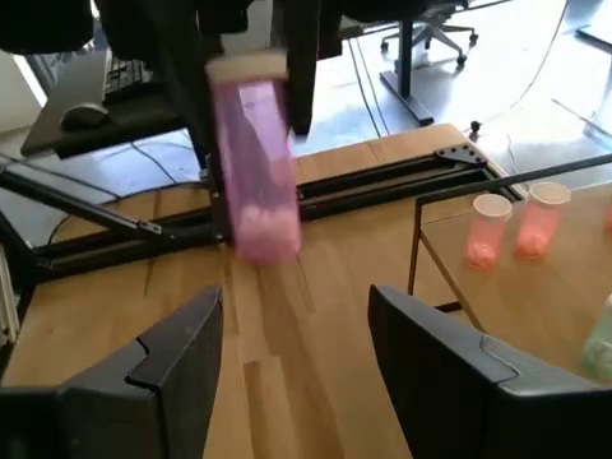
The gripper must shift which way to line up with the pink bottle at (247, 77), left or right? That's left.
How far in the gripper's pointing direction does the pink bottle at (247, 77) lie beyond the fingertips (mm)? 47 mm forward.
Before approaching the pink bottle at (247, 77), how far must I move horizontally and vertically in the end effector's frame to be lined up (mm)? You'd move 16 mm left and 55 mm up.
